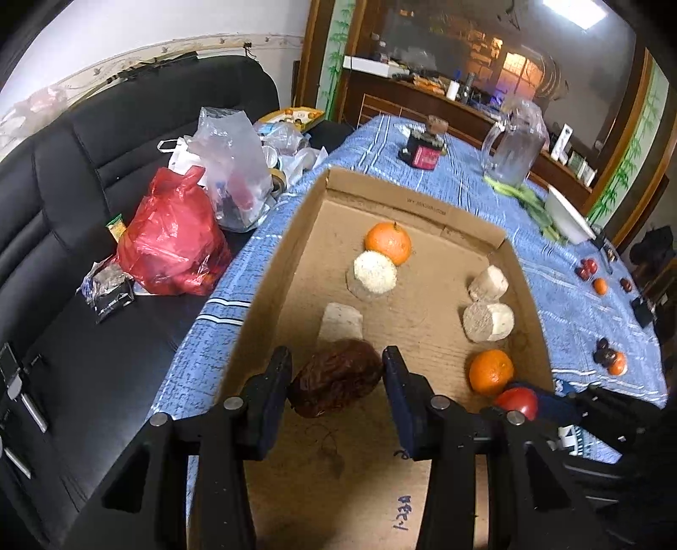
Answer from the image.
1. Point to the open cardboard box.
(406, 203)
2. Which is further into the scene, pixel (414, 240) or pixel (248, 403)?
pixel (414, 240)
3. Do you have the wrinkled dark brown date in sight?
yes
